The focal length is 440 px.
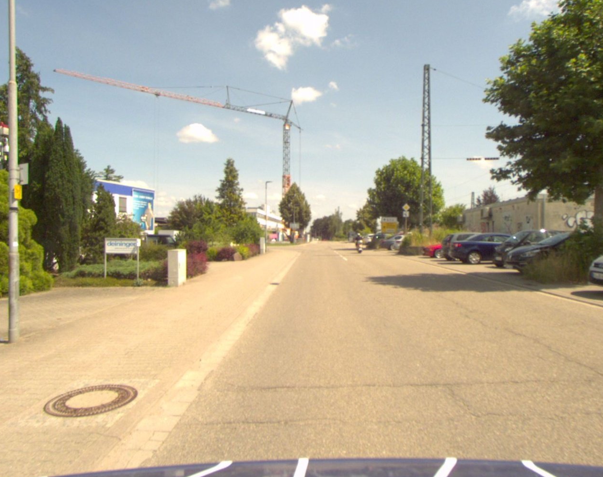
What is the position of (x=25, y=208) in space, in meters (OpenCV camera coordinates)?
(-9.40, -1.00, 14.91)

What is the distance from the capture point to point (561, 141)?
12000 millimetres

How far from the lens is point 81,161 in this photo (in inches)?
606

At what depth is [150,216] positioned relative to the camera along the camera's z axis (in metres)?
41.5

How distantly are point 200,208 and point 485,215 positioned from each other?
2596 cm

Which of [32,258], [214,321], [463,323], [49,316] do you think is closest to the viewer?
[463,323]

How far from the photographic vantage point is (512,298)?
10.7 metres

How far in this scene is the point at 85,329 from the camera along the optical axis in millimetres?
7775

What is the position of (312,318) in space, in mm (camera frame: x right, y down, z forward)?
(212, 1594, 8640)

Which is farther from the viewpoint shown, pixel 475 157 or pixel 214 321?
pixel 475 157

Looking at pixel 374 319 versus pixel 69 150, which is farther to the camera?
pixel 69 150

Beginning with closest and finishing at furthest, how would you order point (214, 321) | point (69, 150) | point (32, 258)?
1. point (214, 321)
2. point (32, 258)
3. point (69, 150)

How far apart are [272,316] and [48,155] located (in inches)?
413

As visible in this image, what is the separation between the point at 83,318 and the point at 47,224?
717 centimetres

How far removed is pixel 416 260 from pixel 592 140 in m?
14.0

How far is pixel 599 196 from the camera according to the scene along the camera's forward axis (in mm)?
12316

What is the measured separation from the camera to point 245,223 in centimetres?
3771

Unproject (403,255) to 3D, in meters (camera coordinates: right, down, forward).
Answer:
(7.20, 1.17, 30.64)

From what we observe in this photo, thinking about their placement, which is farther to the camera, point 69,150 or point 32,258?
point 69,150

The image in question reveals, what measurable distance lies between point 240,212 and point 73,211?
26417 mm

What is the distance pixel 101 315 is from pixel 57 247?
7027 mm

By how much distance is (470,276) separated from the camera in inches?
608

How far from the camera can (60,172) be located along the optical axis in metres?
14.5
